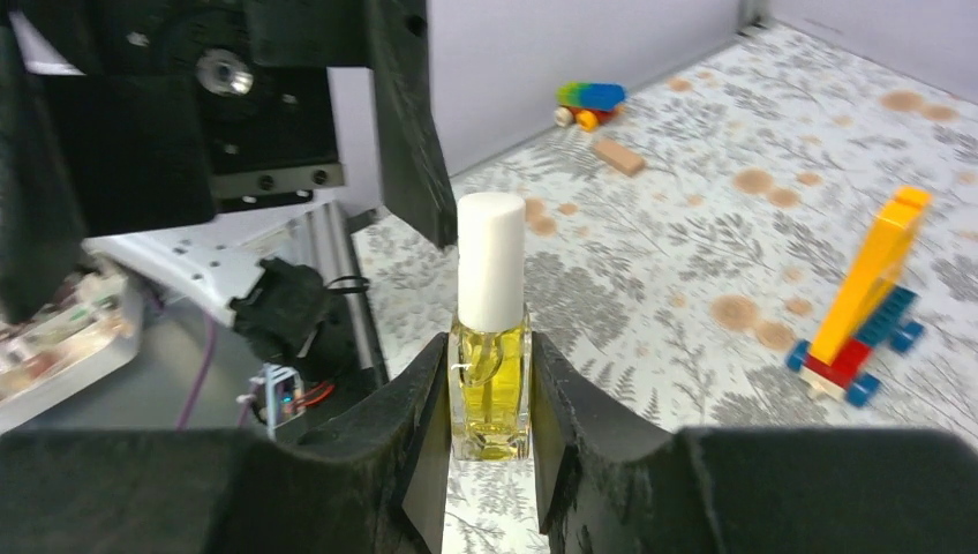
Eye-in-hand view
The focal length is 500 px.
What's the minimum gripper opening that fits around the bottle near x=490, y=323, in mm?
About 19 millimeters
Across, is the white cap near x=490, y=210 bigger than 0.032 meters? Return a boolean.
False
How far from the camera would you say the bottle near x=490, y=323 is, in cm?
About 12 centimeters
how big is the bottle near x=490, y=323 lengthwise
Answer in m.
About 0.07 meters
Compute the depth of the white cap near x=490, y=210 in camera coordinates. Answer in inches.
About 4 inches
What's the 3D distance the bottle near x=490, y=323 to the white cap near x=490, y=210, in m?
About 0.03 meters
